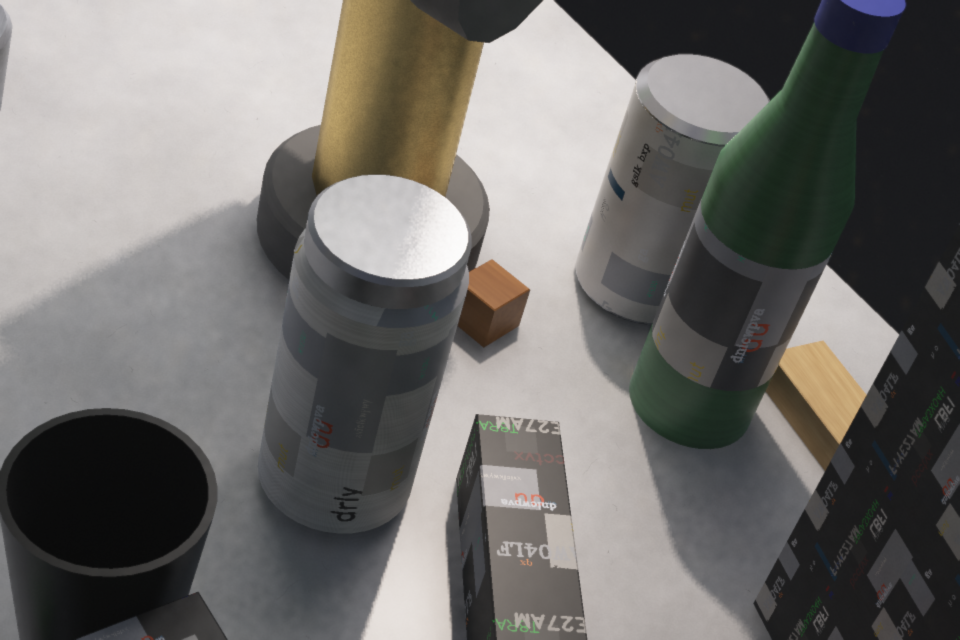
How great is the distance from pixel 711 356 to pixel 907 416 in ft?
0.470

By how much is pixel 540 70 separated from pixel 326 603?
405mm

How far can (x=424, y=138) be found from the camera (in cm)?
73.0

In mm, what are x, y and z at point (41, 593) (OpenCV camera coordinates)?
(-141, 88, 526)

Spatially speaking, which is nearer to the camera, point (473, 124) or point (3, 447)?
point (3, 447)

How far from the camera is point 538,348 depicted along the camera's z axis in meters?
0.780

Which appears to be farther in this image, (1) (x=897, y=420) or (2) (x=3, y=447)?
(2) (x=3, y=447)

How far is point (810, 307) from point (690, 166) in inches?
5.81

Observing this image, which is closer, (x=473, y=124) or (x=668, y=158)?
(x=668, y=158)

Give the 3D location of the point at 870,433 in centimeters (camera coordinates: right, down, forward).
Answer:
(14.5, 4.2, 60.5)

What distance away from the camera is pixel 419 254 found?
589 mm

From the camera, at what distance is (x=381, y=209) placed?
0.602 metres

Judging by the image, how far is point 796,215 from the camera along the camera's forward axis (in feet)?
2.161

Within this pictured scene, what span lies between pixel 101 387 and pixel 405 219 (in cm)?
18.5

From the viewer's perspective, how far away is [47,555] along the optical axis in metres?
0.511

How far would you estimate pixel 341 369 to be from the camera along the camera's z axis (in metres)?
0.604

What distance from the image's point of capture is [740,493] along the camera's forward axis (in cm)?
74.0

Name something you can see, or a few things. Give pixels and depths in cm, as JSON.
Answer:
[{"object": "block", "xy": [492, 303], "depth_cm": 75.8}, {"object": "bottle", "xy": [762, 237], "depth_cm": 66.7}]
